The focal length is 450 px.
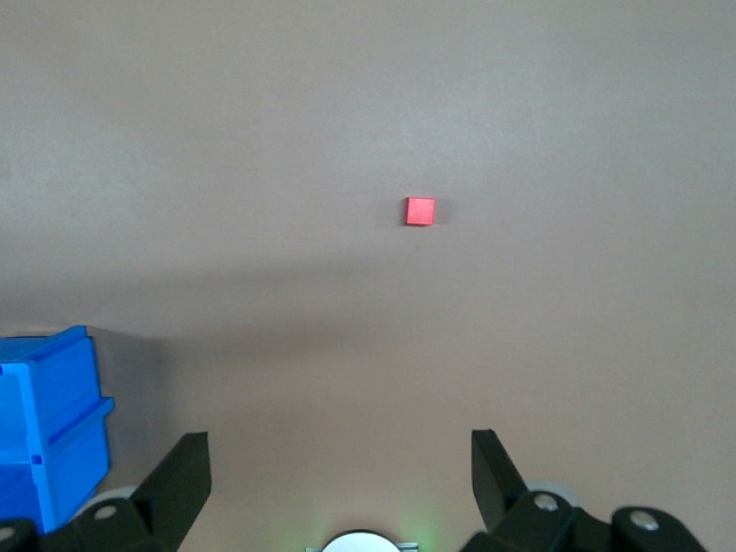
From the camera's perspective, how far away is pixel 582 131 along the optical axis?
1.959 feet

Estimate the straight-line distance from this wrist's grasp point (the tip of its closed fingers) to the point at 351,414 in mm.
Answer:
542

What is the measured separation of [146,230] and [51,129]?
18.4cm

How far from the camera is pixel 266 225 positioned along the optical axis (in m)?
0.63

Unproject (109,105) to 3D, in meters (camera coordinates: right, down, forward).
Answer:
(-0.356, -0.235, 0.601)

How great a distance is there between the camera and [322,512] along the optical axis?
71.9cm

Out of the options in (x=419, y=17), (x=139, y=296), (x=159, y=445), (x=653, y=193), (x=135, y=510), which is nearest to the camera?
(x=135, y=510)

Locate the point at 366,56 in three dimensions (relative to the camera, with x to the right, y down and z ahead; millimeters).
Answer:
(-6, -291, 583)

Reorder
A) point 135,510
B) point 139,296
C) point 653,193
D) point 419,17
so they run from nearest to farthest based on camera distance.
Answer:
1. point 135,510
2. point 419,17
3. point 653,193
4. point 139,296

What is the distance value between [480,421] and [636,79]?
20.70 inches

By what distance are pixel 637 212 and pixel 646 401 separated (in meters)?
0.29

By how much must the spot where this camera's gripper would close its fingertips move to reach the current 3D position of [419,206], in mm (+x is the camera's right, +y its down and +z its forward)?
(75, -155, 431)

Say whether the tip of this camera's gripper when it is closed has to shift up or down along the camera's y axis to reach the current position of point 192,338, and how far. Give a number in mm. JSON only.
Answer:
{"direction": "down", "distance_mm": 31}

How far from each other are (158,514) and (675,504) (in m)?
0.85

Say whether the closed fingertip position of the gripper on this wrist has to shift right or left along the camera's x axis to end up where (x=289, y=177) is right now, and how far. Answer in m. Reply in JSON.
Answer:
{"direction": "left", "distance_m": 0.102}

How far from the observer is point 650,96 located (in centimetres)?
58.6

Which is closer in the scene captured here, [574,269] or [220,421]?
[574,269]

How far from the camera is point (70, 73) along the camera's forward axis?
0.59 metres

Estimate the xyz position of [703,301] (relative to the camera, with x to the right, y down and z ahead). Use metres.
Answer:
(0.482, 0.035, 0.639)

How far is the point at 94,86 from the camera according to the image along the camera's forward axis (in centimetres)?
59.7

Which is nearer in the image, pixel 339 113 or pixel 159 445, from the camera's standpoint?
pixel 339 113

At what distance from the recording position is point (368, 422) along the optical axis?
2.251ft

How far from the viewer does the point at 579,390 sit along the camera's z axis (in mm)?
669

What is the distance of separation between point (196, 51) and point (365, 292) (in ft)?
1.30

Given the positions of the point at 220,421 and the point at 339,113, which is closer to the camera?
the point at 339,113

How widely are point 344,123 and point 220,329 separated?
0.35 metres

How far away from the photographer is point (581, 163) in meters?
0.61
